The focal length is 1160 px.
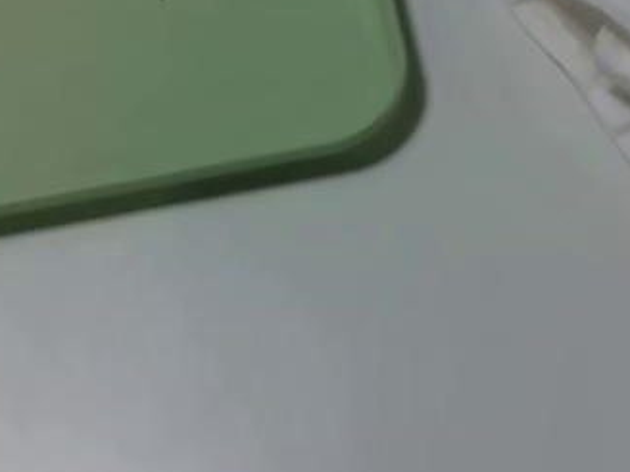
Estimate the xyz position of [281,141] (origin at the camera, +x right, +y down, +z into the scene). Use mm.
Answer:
(-11, -32, 394)

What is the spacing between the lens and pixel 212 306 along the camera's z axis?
372mm

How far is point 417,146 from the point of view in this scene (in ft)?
1.282

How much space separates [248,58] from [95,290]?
99 mm

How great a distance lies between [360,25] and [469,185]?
74 mm

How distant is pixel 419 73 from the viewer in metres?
0.404

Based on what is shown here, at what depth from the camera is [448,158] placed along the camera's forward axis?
0.388 meters

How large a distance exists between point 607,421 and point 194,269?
0.450 ft

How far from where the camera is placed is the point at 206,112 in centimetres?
40.3

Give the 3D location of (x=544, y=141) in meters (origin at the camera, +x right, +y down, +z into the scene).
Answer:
(0.077, -0.032, 0.388)

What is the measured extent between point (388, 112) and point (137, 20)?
0.101 meters

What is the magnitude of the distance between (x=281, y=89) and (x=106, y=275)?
3.47 inches

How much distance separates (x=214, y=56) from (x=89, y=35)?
0.047 metres

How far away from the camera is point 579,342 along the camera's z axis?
35.4 cm

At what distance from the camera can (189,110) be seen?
0.404 metres

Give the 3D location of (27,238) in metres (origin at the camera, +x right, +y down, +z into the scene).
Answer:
(-0.095, 0.001, 0.390)

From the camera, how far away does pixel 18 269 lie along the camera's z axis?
38.5 centimetres

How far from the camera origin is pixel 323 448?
348 mm
